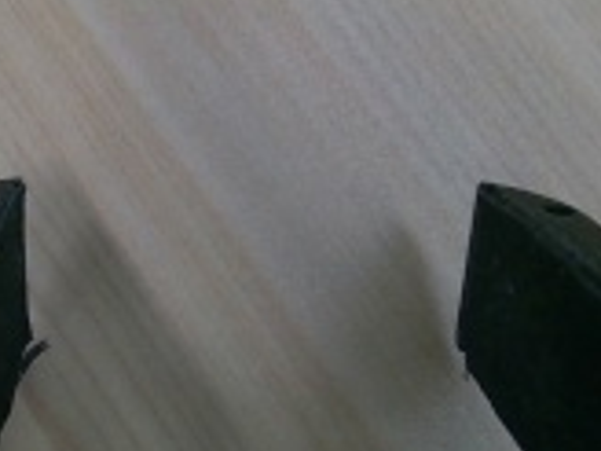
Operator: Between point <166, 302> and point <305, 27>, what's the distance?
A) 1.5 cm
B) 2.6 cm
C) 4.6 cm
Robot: C
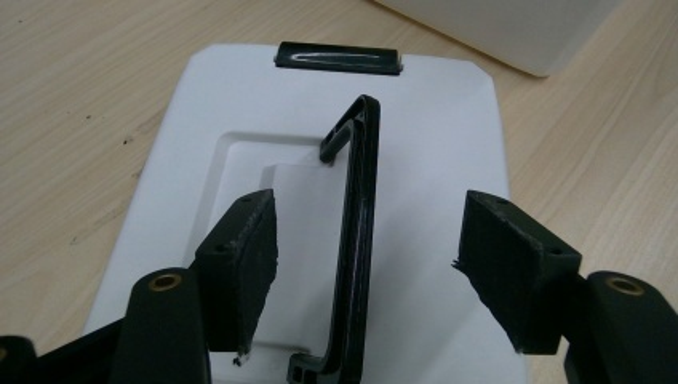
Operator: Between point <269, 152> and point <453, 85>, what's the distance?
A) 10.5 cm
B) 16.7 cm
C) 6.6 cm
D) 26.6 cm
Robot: A
